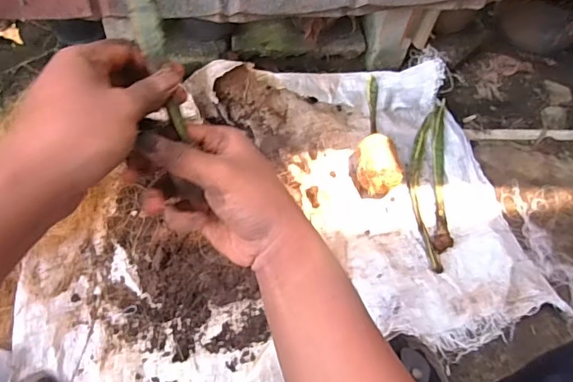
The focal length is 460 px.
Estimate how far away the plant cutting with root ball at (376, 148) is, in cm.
88.9
